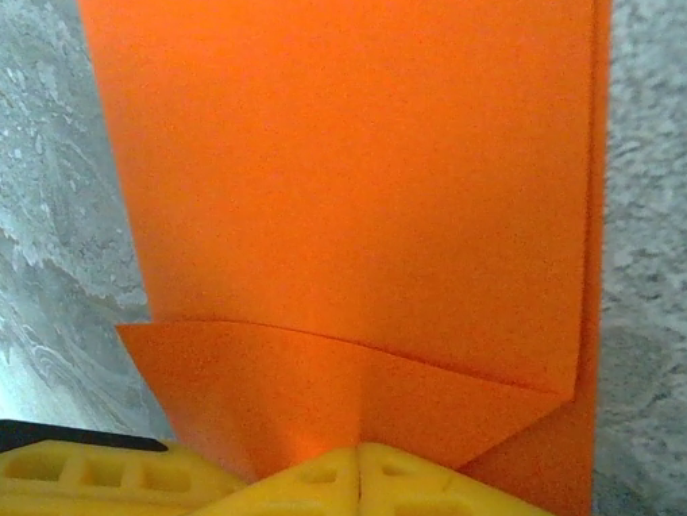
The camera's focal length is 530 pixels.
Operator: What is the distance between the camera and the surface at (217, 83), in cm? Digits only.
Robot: 9.2
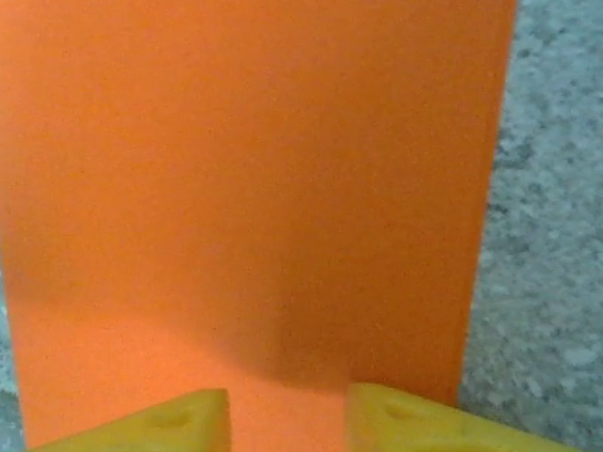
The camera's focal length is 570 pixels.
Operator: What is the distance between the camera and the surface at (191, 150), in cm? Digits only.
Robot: 9.5
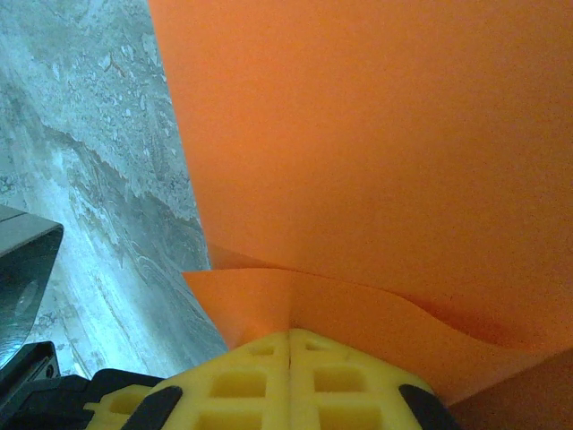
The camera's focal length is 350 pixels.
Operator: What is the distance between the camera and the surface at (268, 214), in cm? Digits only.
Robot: 8.9
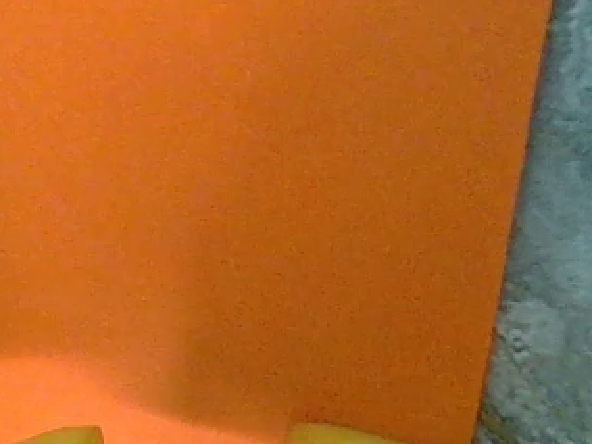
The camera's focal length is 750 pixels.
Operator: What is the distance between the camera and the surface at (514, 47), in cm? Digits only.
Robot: 6.8
